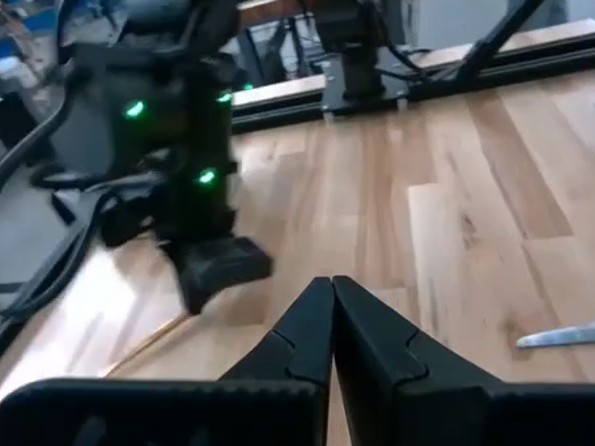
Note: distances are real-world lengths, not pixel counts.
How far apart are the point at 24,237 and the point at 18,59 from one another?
2.87m

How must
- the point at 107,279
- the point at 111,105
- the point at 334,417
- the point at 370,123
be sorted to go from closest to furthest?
the point at 111,105, the point at 334,417, the point at 107,279, the point at 370,123

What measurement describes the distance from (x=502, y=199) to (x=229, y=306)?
281 mm

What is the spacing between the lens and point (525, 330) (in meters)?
0.30

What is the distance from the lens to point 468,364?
64mm

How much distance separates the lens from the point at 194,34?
27.0cm

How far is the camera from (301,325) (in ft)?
0.25

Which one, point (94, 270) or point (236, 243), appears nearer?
point (236, 243)

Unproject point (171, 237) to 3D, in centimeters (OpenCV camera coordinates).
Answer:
(-9.8, 1.1, 33.2)

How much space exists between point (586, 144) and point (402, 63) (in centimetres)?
30.8

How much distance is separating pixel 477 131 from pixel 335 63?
31.6 cm

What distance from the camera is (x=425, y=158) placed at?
1.625ft

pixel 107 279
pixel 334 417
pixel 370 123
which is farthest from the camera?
pixel 370 123

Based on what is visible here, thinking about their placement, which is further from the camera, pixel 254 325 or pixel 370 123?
pixel 370 123

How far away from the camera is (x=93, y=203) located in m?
0.29

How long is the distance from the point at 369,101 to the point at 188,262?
0.41 metres

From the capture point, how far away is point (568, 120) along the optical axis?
479mm

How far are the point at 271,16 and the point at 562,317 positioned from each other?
5.118 ft

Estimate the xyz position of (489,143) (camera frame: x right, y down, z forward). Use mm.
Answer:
(221, -92, 486)

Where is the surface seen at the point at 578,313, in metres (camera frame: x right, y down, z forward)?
(0.200, 0.064, 0.299)

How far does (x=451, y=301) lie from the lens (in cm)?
33.5

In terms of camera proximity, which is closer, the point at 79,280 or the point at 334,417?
the point at 334,417

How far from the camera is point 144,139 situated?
0.26m
